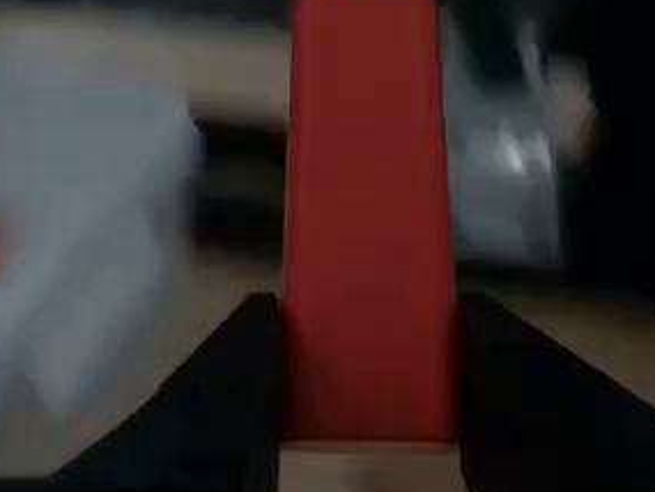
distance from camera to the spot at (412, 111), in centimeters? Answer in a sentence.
The spot at (412, 111) has a depth from the camera of 11.3 centimeters.
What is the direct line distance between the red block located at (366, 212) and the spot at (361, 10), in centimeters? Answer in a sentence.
The spot at (361, 10) lies at a distance from the red block located at (366, 212) of about 3.7 centimeters.
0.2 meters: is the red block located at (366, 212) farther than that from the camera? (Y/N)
N
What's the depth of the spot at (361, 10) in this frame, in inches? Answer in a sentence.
In camera coordinates, the spot at (361, 10) has a depth of 4.8 inches.
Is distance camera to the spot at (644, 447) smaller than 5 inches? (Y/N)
Y
